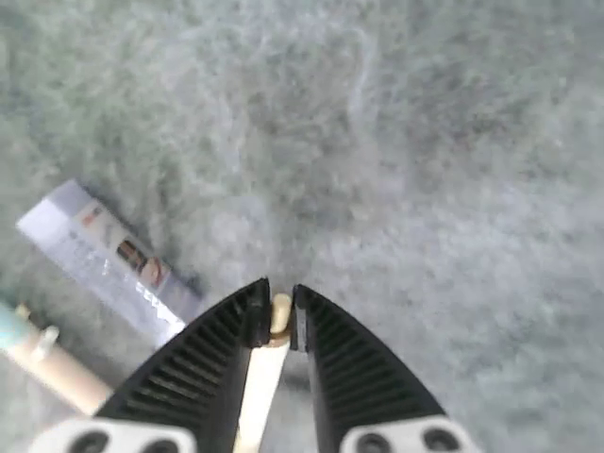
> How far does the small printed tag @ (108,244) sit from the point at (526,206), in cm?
Approximately 12.9 centimetres.
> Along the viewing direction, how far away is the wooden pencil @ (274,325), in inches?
The camera is 5.0 inches from the wooden pencil @ (274,325).
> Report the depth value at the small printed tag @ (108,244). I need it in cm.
The camera is 12.7 centimetres from the small printed tag @ (108,244).
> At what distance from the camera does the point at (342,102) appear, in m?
Close to 0.119 metres.
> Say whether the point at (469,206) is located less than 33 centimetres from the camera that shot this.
yes
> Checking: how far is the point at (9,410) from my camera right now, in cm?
It's roughly 17.3 centimetres from the lens.
